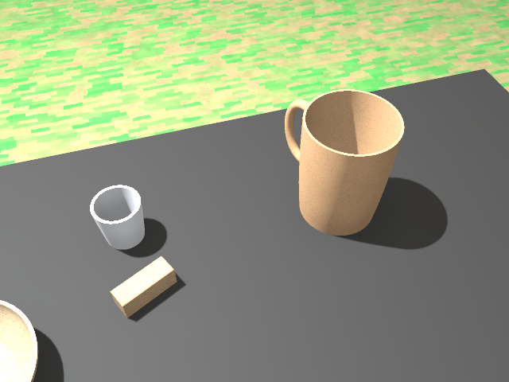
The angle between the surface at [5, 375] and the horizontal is 0 deg.
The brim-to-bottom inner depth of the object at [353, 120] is 116 millimeters.
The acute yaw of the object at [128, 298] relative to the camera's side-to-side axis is 42 deg.
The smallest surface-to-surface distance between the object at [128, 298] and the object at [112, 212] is 40 millimeters.
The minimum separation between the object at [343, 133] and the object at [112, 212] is 160 millimeters.
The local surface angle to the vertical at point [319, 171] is 1 deg.
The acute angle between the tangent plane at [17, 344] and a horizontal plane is 43 deg.
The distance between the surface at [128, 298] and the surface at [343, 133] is 270 millimeters.
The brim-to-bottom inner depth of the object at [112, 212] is 45 millimeters.
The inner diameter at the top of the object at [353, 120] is 87 millimeters.
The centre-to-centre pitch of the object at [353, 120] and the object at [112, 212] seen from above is 228 millimeters.
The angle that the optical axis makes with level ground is 49 deg.
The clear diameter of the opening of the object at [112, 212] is 42 millimeters.
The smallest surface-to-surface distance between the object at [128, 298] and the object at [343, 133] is 148 millimeters.
